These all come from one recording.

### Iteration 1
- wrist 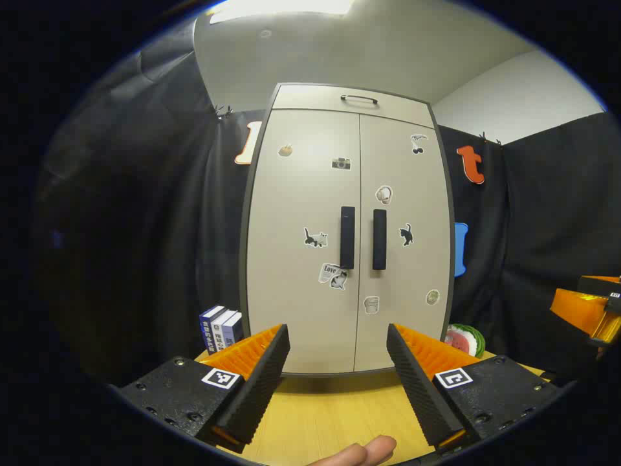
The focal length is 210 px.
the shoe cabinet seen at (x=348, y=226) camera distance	405 millimetres

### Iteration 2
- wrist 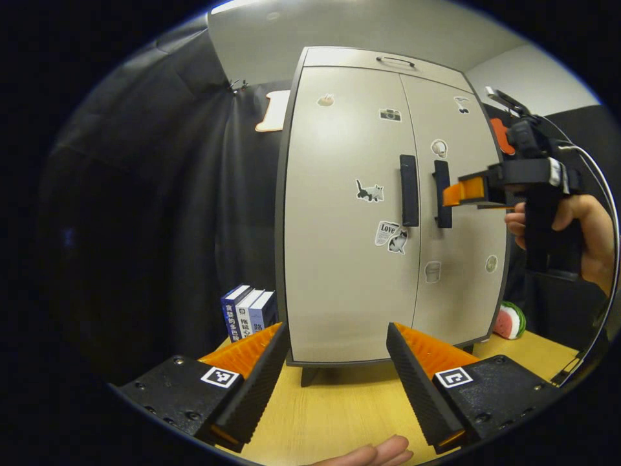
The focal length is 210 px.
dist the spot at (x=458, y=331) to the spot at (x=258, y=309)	472 millimetres
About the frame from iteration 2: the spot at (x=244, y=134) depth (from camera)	820 millimetres
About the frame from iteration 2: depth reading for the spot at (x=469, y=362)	60 millimetres

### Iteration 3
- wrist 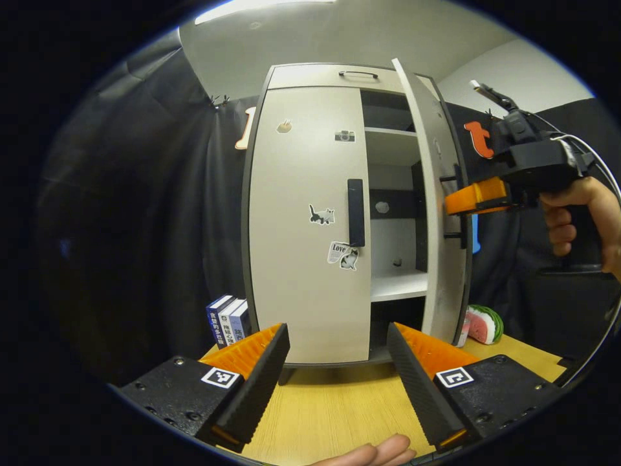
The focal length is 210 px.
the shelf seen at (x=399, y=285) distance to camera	483 millimetres
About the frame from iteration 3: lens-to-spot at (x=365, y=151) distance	394 millimetres

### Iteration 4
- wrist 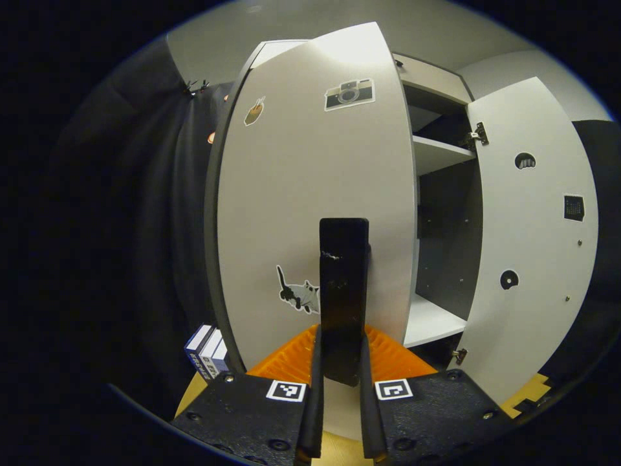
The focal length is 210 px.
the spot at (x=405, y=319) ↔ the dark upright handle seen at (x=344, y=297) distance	52 millimetres
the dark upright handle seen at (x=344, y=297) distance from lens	98 millimetres
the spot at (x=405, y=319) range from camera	111 millimetres
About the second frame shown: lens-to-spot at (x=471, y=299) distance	322 millimetres
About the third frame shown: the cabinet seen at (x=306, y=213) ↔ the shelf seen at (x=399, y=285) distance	316 millimetres
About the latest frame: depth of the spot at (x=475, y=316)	135 millimetres
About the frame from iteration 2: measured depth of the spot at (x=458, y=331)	327 millimetres
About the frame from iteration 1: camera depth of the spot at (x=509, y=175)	651 millimetres
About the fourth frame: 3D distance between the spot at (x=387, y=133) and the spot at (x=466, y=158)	110 millimetres
